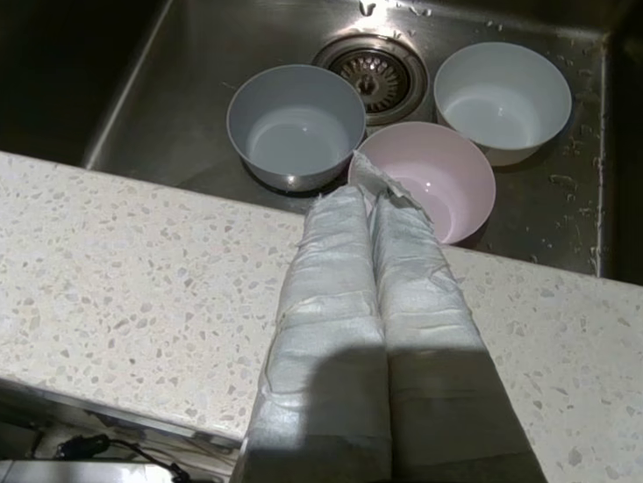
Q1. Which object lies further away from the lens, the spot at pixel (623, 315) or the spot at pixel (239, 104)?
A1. the spot at pixel (239, 104)

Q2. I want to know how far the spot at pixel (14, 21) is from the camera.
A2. 16.0 inches

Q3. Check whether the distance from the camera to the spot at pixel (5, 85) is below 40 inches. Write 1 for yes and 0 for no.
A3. 1

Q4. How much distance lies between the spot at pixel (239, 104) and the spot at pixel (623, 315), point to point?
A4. 14.7 inches

